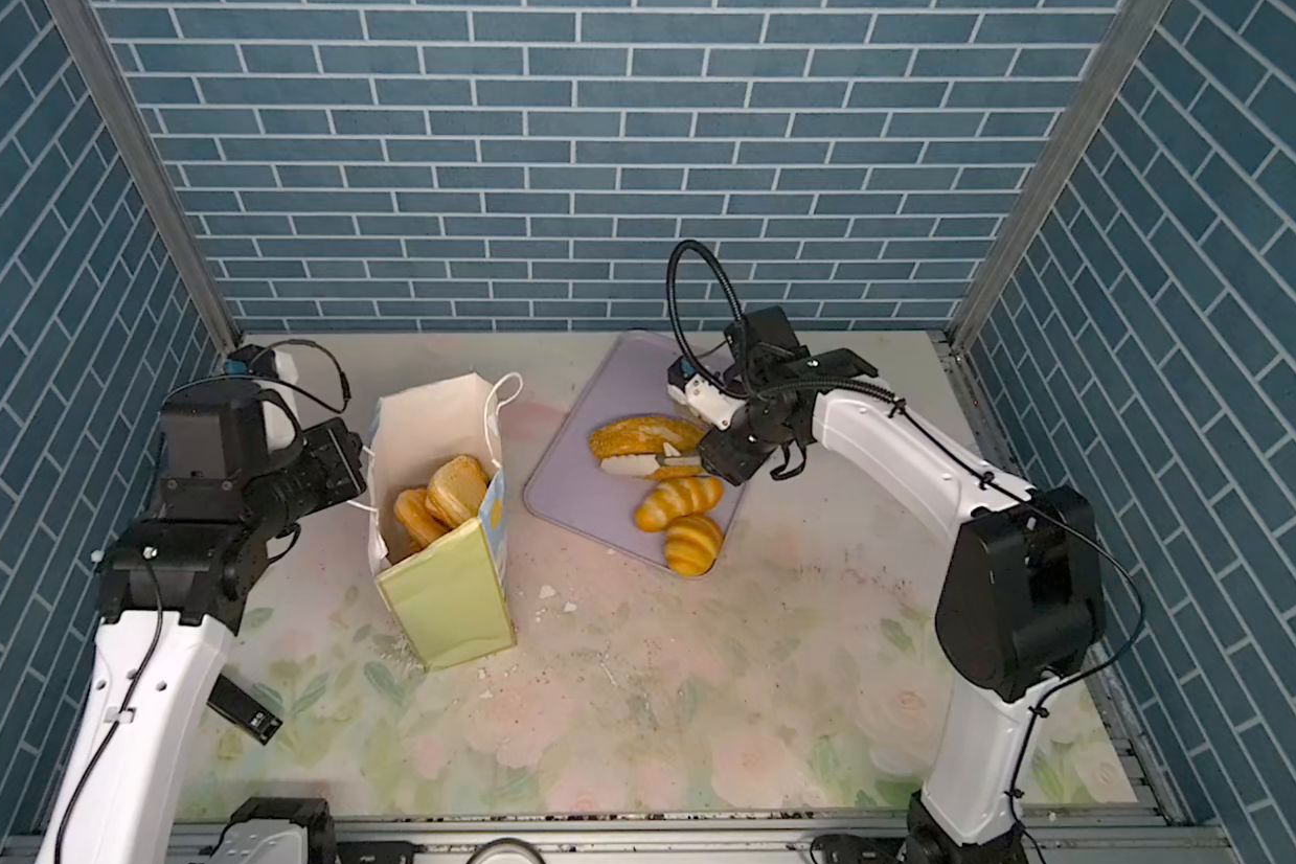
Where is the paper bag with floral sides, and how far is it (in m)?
(435, 470), 0.851 m
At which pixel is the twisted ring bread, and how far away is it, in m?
(415, 523), 0.834 m
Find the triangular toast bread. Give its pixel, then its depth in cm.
(454, 495), 82.3 cm
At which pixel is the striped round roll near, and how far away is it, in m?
(692, 542), 0.951 m
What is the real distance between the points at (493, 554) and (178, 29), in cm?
73.0
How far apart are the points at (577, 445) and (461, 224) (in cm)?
36.4
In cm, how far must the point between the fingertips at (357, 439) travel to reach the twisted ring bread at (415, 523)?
14.0
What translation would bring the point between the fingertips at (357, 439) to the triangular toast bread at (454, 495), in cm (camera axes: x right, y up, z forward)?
8.1, -6.3, 8.5
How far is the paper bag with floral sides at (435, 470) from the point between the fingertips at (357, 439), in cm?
13.2
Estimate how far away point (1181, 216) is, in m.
0.841
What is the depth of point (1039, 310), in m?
1.094
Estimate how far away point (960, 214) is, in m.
1.114
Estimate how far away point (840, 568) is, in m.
0.984
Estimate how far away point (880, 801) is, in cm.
80.5
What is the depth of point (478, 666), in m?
0.893
